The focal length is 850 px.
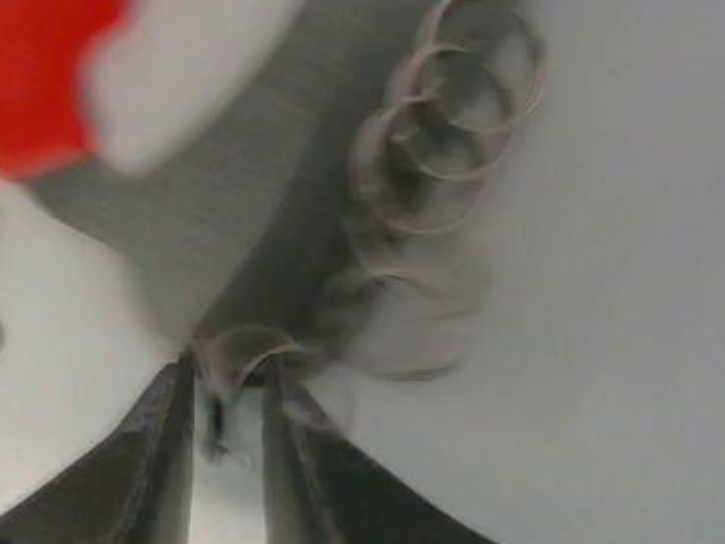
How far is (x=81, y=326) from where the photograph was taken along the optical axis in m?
0.154

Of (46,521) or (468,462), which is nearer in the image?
(46,521)

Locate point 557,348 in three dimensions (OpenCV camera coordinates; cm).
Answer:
(3.4, 1.4, 15.8)

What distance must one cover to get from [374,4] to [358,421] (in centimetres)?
7.5

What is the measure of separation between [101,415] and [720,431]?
4.42 inches

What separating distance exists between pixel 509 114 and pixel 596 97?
1.5 centimetres

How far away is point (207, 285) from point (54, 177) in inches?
1.38

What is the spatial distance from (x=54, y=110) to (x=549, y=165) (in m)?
0.089

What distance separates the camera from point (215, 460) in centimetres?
15.7

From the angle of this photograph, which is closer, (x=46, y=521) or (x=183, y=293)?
(x=46, y=521)

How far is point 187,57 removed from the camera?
151mm

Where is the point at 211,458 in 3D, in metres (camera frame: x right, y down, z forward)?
(-0.029, 0.035, 0.156)

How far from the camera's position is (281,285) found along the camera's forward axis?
0.508 ft

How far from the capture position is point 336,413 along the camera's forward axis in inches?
6.22

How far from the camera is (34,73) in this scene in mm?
148

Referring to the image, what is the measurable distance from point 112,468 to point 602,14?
0.372 feet

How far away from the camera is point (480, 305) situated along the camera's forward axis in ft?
0.514

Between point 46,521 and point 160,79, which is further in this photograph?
point 160,79

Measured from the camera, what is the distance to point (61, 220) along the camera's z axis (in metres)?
0.152

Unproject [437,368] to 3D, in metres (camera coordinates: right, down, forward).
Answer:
(0.013, 0.018, 0.157)

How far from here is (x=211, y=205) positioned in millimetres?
153
